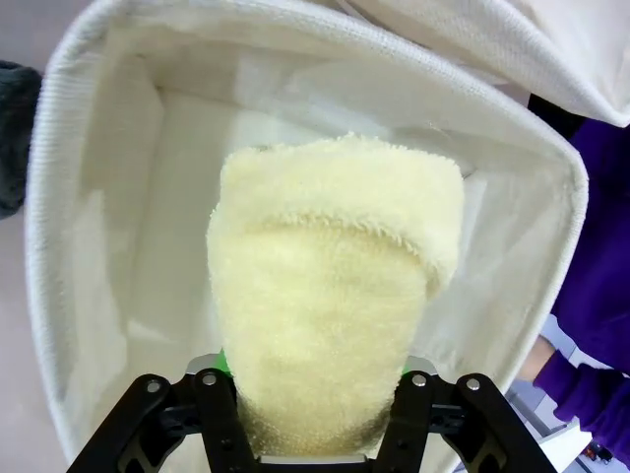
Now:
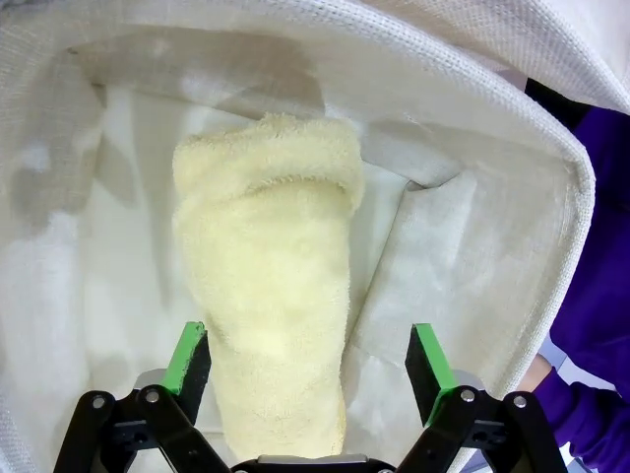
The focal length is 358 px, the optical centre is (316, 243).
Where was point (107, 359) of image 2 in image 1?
[149, 339]
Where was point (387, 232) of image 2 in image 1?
hidden
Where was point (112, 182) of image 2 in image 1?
[167, 175]
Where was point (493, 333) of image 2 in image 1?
[502, 313]
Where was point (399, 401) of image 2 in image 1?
hidden
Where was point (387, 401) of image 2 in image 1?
hidden
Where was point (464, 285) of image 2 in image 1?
[476, 272]
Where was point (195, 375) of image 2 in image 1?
on the gripper
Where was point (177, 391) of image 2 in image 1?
on the gripper
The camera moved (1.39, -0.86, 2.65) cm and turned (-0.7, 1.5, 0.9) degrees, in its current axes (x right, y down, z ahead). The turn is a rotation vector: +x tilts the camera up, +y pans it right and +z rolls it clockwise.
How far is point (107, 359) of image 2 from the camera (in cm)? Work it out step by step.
Same point in image 1: (149, 339)
Lens distortion: too large to triangulate
Depth ≈ 19.5 cm
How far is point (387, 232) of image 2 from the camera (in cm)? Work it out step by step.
Same point in image 1: hidden, so can't triangulate
Depth ≈ 22.2 cm
